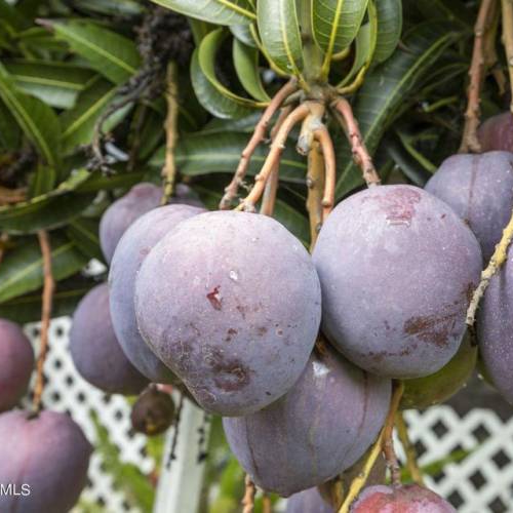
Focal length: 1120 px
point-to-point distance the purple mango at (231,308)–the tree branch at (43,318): 32.5 cm.
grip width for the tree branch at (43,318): 0.6 cm.
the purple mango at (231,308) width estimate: 9.2 cm.
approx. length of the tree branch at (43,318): 12.4 cm.
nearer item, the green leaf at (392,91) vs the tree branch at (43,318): The green leaf.
